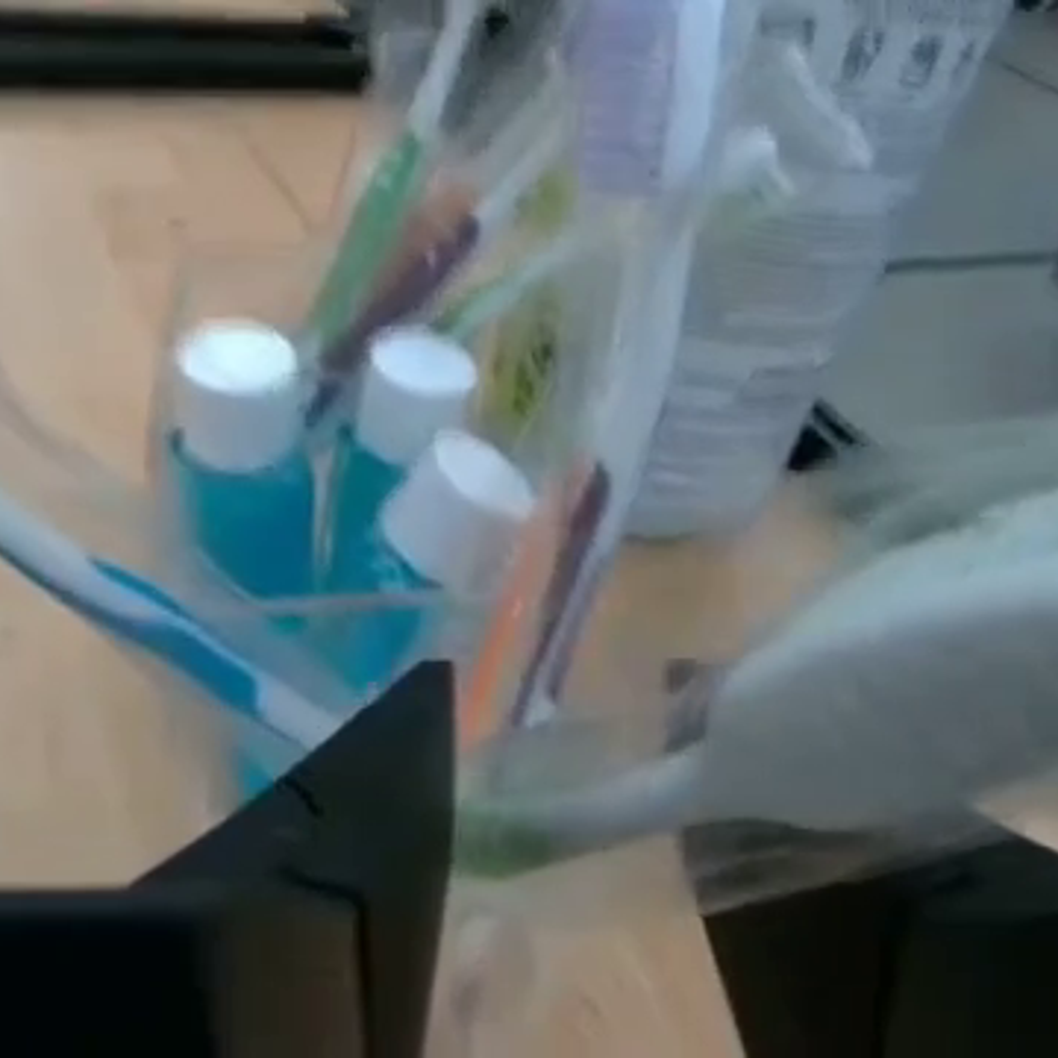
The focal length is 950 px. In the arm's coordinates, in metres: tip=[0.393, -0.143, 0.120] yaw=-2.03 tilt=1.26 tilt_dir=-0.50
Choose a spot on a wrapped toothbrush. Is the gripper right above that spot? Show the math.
Wrapped toothbrush: pixel (933, 662)
Spot straight below the gripper: below the image
Error right in the image ≈ 0.013 m
Error up in the image ≈ -0.033 m (as if seen from straight overhead; perspective puts the point's pixel above the landing spot)
Image right, in the arm's axes = (cos(yaw), sin(yaw)) = (cos(-2.03), sin(-2.03)) = (-0.443, -0.896)
Image up, in the arm's axes = (-sin(yaw), cos(yaw)) = (0.896, -0.443)
Move = error right * image right + error up * image up = 0.013 * (-0.443, -0.896) + (-0.033) * (0.896, -0.443) = (-0.035, 0.003) m
Goal = tip + move = (0.393, -0.143) + (-0.035, 0.003) = (0.358, -0.140) m
Distance to move = sqrt((-0.035)^2 + 0.003^2) = 0.035 m
Lined up (within 0.02 m)? 0.035 >= 0.02, so no
